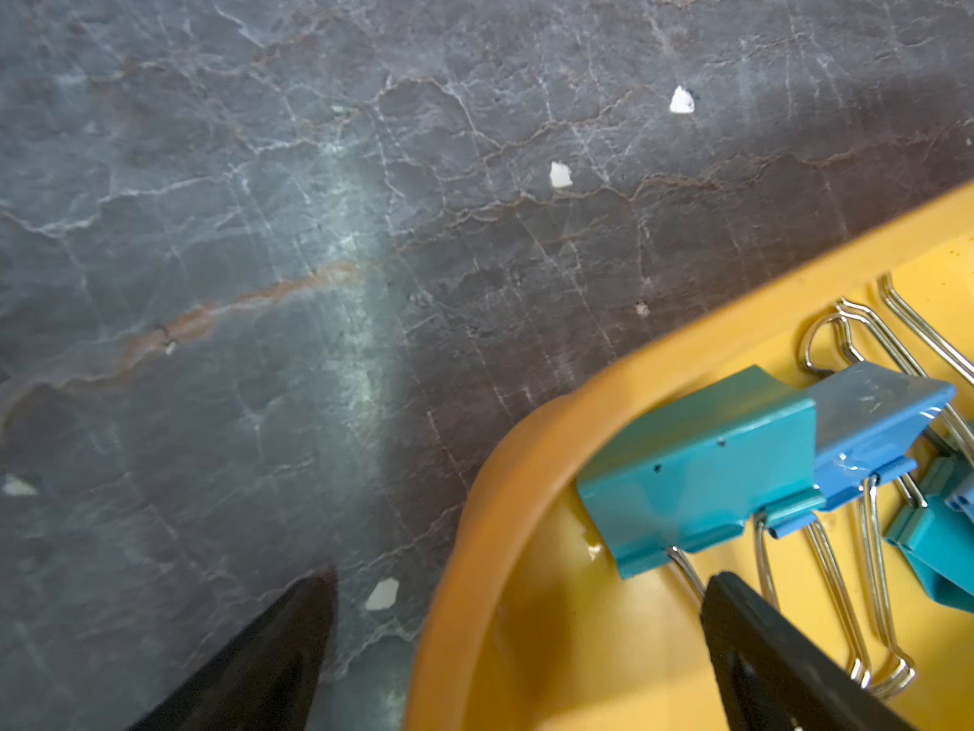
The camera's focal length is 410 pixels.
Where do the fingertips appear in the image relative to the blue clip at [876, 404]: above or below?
below
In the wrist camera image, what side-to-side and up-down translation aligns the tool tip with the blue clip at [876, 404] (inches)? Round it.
right by 4 inches and up by 1 inch
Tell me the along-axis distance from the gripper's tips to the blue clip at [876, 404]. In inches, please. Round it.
1 inch
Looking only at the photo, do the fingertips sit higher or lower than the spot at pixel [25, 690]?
higher
